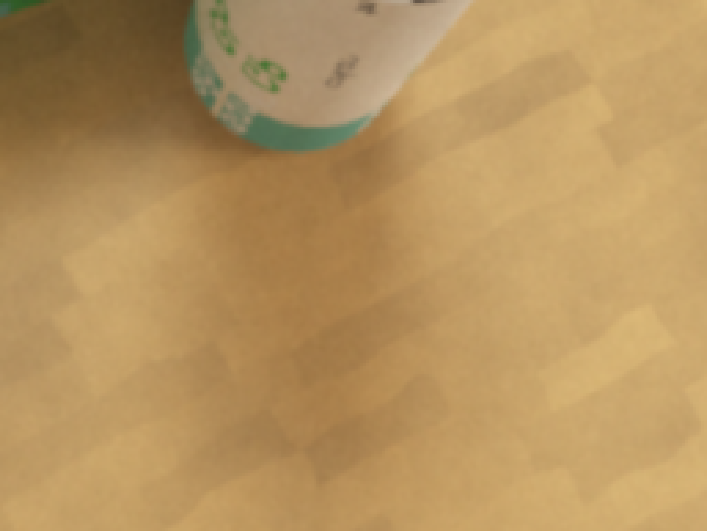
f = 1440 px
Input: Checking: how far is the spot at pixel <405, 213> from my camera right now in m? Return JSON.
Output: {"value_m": 0.495}
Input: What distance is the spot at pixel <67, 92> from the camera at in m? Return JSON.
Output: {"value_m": 0.475}
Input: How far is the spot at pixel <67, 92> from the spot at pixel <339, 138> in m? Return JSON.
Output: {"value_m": 0.092}
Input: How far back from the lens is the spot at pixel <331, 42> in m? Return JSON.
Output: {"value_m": 0.391}
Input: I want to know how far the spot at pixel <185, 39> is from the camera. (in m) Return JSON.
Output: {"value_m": 0.481}
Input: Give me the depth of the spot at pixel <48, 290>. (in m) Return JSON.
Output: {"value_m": 0.459}
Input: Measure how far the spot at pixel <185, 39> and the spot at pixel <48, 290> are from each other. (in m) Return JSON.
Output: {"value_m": 0.096}
